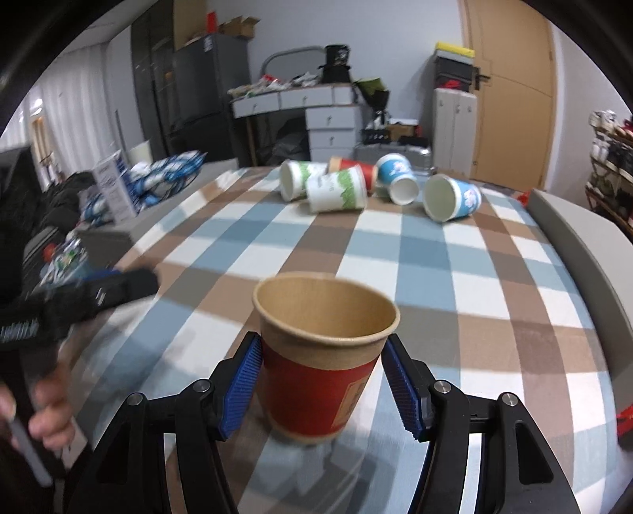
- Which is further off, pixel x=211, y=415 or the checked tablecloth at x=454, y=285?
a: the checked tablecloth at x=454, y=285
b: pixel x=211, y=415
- a
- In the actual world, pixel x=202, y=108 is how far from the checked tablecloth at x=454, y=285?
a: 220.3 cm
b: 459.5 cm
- a
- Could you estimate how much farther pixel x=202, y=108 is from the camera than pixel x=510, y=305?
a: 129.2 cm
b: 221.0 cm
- a
